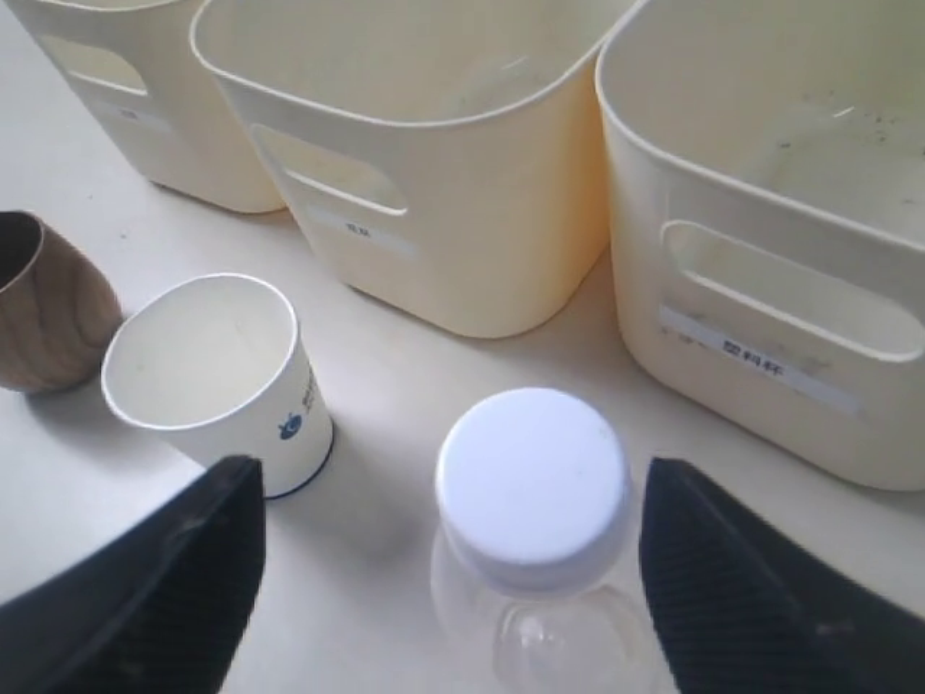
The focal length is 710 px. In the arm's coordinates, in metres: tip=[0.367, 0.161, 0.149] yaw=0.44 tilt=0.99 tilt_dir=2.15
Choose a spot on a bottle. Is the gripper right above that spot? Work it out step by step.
Bottle: at (535, 493)
Where the gripper would land: (474, 539)
Gap right in the image: about 0.011 m
Gap up in the image: about 0.008 m
Image right, in the arm's axes = (cos(yaw), sin(yaw)) = (cos(0.44), sin(0.44)) = (0.905, 0.426)
Image up, in the arm's axes = (-sin(yaw), cos(yaw)) = (-0.426, 0.905)
Move = gap right * image right + gap up * image up = 0.011 * (0.905, 0.426) + 0.008 * (-0.426, 0.905) = (0.007, 0.012) m
Target = tip + move = (0.367, 0.161) + (0.007, 0.012) = (0.374, 0.173) m
Length of the move = sqrt(0.007^2 + 0.012^2) = 0.014 m
Lined up (within 0.02 m)? 0.014 < 0.02, so yes
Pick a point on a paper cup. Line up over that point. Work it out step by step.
Paper cup: at (218, 376)
Where the gripper would land: (474, 539)
Gap right in the image: about -0.140 m
Gap up in the image: about 0.123 m
Image right, in the arm's axes = (cos(yaw), sin(yaw)) = (cos(0.44), sin(0.44)) = (0.905, 0.426)
Image up, in the arm's axes = (-sin(yaw), cos(yaw)) = (-0.426, 0.905)
Move = gap right * image right + gap up * image up = -0.140 * (0.905, 0.426) + 0.123 * (-0.426, 0.905) = (-0.179, 0.052) m
Target = tip + move = (0.367, 0.161) + (-0.179, 0.052) = (0.188, 0.213) m
Length of the move = sqrt((-0.179)^2 + 0.052^2) = 0.186 m
Lined up already (within 0.02 m)? 0.186 >= 0.02, so no
